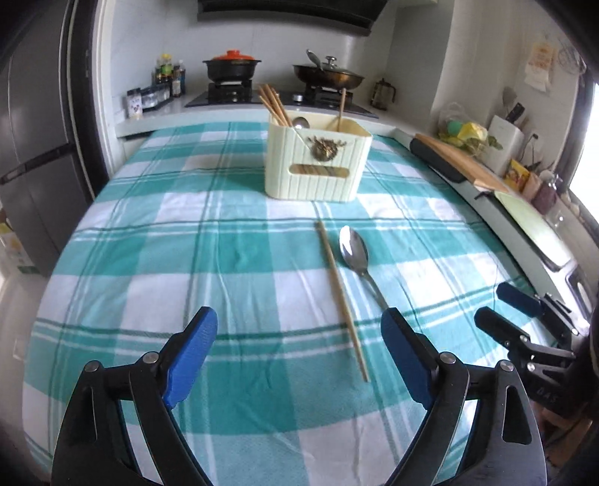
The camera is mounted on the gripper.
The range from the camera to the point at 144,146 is 51 cm.
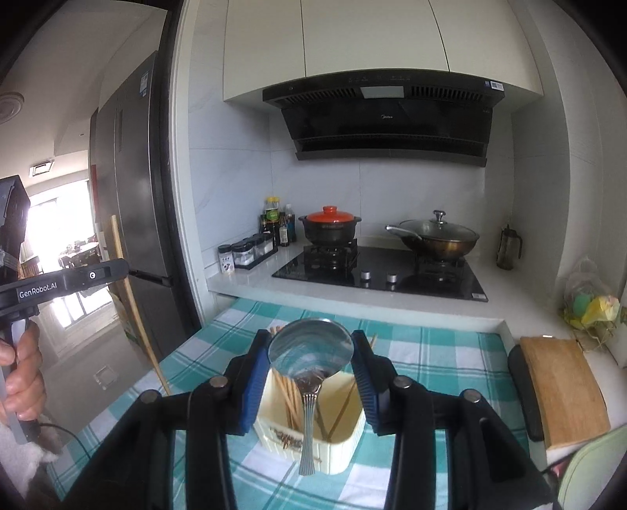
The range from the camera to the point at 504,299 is 59 cm.
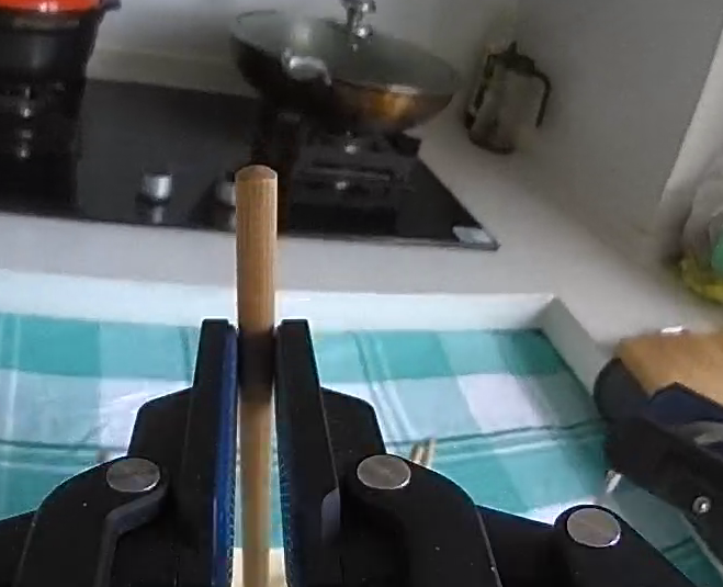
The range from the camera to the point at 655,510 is 60 cm.
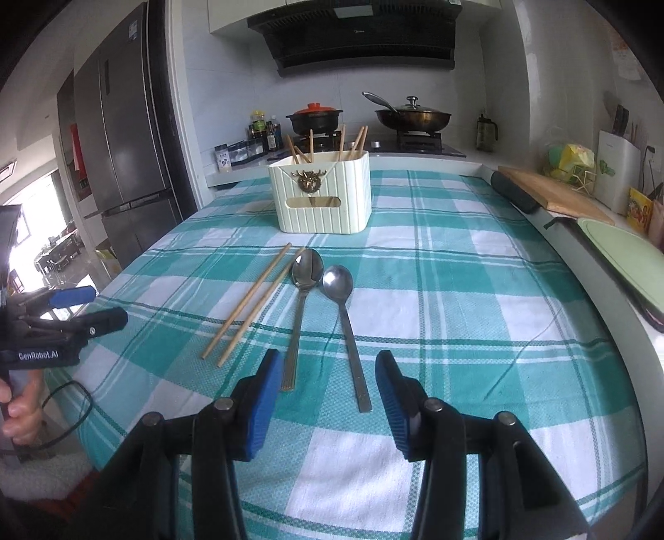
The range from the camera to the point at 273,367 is 11 cm.
